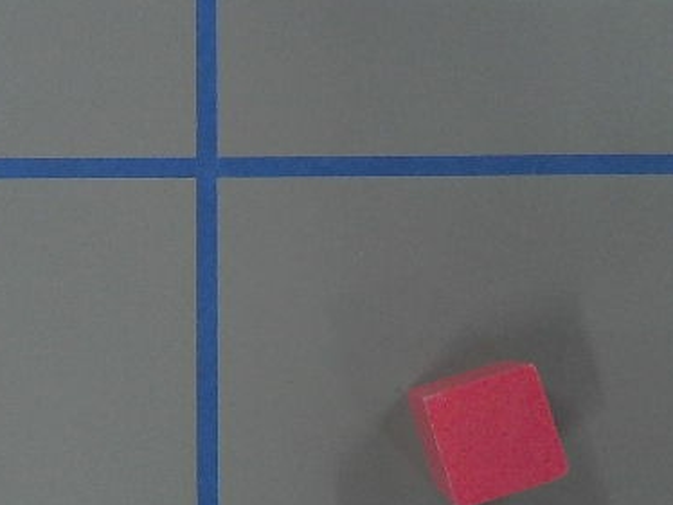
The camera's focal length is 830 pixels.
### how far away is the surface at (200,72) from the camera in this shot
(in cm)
41.2 centimetres.

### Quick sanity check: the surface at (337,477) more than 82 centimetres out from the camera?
No.

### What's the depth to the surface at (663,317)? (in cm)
41.5 centimetres.

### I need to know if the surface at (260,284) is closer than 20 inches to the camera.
Yes.

